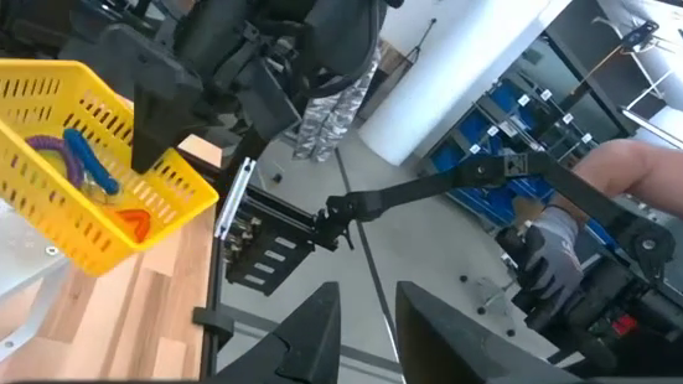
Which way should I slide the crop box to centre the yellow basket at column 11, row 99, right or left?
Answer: left
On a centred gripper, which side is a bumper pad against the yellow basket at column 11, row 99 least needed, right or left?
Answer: right
